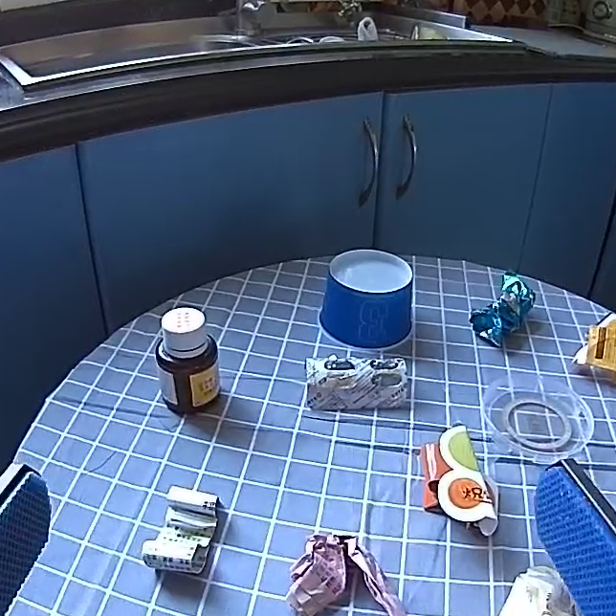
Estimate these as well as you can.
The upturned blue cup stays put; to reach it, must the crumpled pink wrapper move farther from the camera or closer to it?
farther
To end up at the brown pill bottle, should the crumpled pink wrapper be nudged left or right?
left
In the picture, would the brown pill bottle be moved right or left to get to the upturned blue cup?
right
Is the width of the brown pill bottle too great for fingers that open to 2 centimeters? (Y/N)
Y
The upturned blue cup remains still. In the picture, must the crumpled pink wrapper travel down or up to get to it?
up
